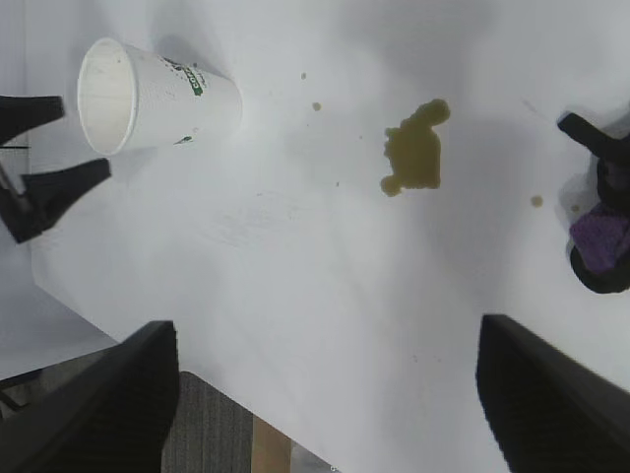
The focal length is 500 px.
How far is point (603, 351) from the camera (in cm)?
28.3
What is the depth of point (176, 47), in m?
0.515
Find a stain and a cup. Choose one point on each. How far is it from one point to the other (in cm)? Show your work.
Stain: pixel (411, 147), depth ≈ 35.1 cm
Cup: pixel (141, 99), depth ≈ 35.0 cm
Gap in the image plane ≈ 19.0 cm
Depth gap = 35.1 - 35.0 = 0.1 cm
Total distance = √(gap in the image plane² + depth gap²) = √(19.0² + 0.1²) = 19.0 cm
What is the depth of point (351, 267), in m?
0.390
